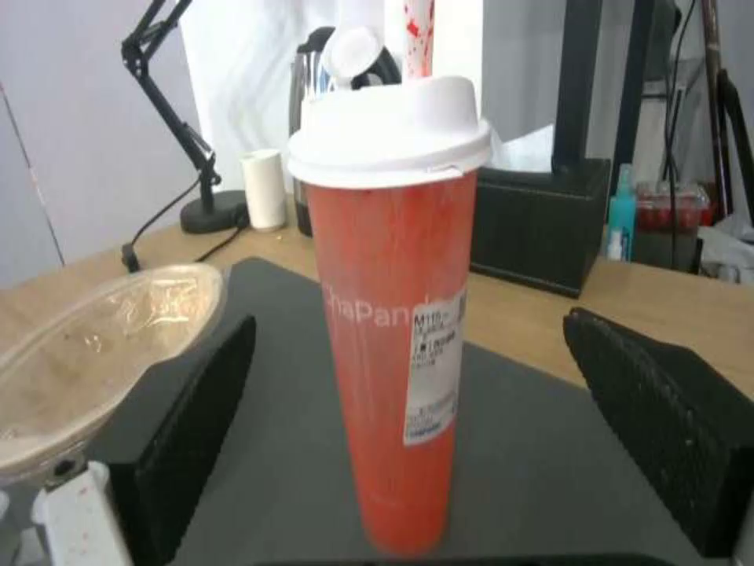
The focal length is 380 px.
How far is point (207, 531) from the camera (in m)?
0.254
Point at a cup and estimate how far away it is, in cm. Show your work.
Location: (263, 166)
Edges: (245, 192), (284, 187)
Apparent size = sqrt((284 - 245)**2 + (192 - 187)**2) = 39 px
Actual size ~ 6.8 cm
Depth = focal length * actual size / apparent size = 380 * 6.8 / 39 = 66.3 cm
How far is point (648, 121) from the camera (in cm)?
140.4
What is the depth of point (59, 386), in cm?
30.6
